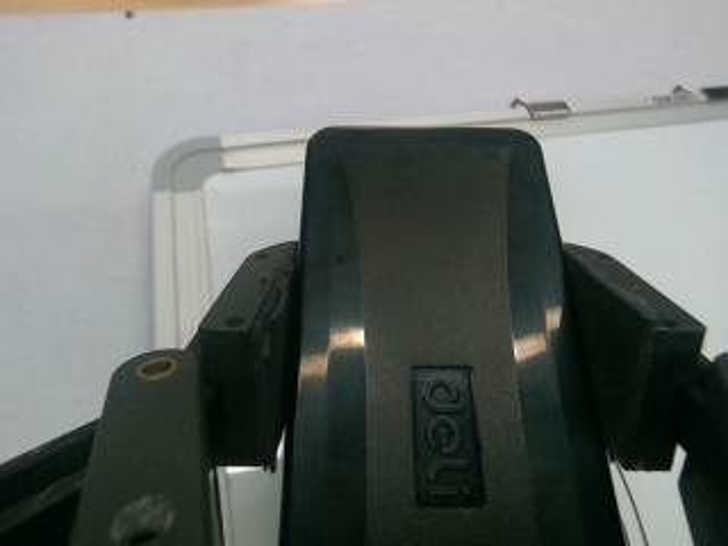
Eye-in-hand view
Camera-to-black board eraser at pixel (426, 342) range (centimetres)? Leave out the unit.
8.0
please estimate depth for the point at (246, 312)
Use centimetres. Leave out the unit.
7.3
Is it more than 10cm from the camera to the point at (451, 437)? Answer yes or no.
No
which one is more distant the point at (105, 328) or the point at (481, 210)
point at (105, 328)
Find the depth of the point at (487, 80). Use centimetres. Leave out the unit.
24.1
